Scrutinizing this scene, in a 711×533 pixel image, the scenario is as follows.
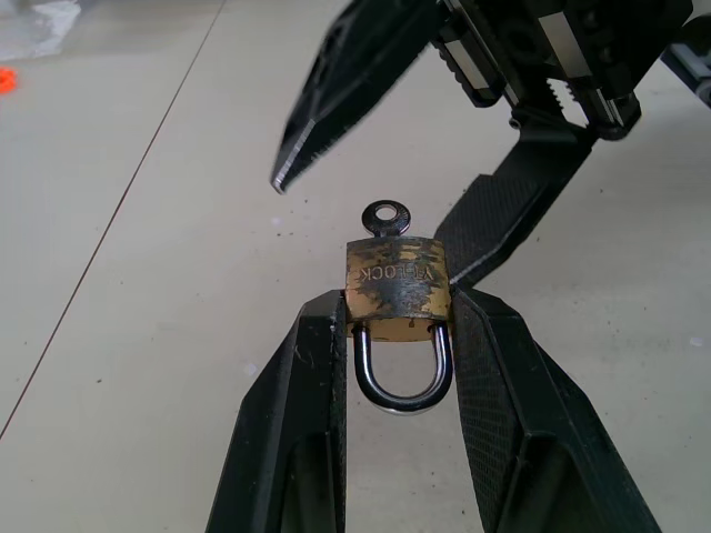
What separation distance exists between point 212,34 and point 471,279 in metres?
0.399

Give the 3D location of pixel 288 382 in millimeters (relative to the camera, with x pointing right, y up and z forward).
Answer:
(-10, -18, 67)

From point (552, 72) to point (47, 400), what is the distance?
0.221m

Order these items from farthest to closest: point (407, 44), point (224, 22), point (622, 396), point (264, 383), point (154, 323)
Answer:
point (224, 22), point (154, 323), point (622, 396), point (407, 44), point (264, 383)

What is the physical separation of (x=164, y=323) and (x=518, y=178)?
0.162 m

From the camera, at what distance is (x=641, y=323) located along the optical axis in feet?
0.611

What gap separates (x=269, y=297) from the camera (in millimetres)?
207

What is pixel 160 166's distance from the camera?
0.915 feet

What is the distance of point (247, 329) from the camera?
0.644 ft

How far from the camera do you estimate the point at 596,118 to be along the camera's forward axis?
0.120m

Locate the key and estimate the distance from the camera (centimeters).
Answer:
[387,219], 10.9 centimeters

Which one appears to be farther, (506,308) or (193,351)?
(193,351)

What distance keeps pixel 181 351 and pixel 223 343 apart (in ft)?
0.061

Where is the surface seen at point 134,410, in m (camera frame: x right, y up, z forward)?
(-0.089, -0.058, 0.175)

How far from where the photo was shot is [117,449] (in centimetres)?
16.6

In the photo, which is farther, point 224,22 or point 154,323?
point 224,22

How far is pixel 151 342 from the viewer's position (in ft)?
0.641

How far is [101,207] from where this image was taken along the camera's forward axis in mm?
256
